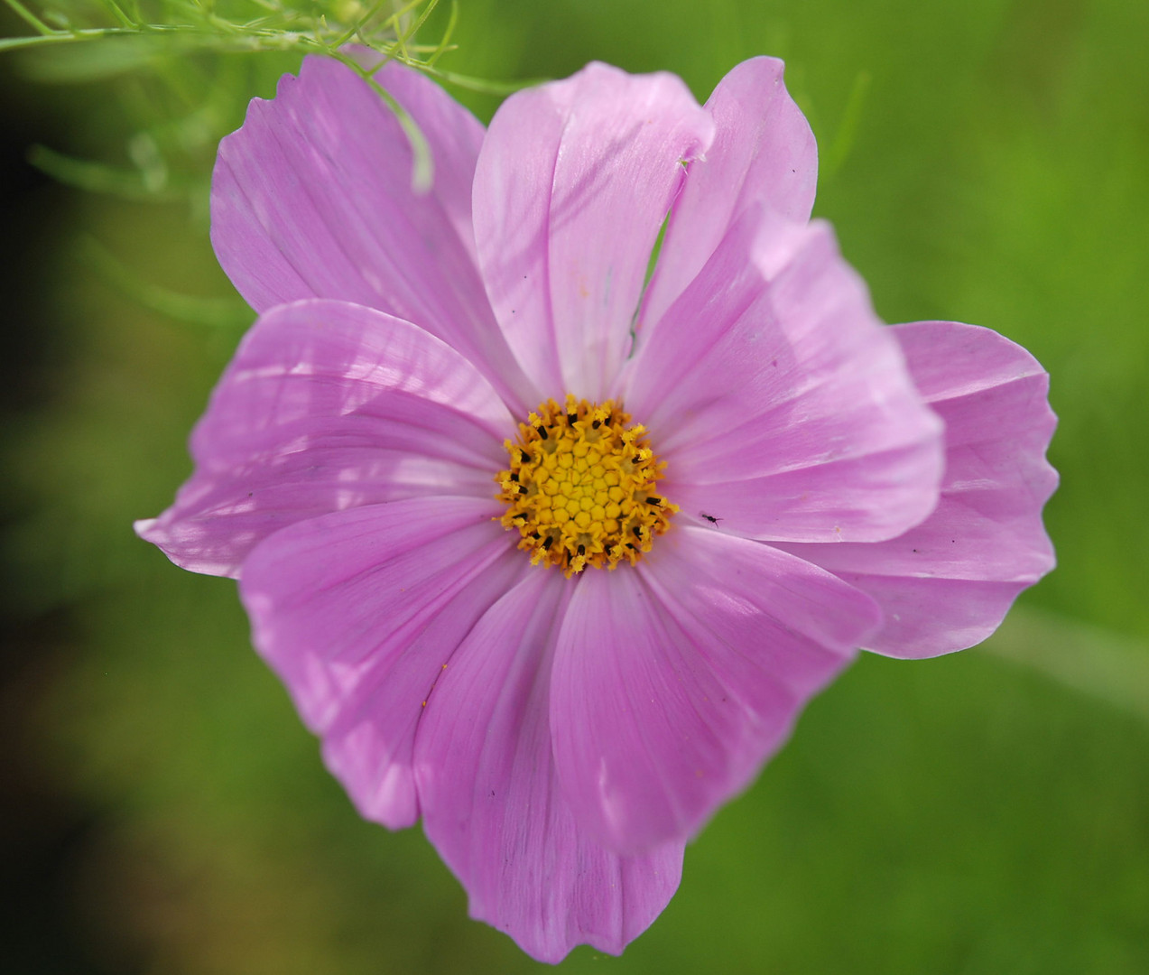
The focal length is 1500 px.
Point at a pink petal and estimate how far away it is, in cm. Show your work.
Location: (525, 794)
Edges: (474, 629), (570, 946)
Size in pixels = sqrt((570 - 474)^2 + (946 - 629)^2) = 331 px
Actual size: about 2.6 cm
Distance from the camera = focal length * actual size / size in pixels = 1500 * 2.6 / 331 = 11.8 cm
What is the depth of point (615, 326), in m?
0.12
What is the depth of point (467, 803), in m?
0.12
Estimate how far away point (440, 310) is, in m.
0.12
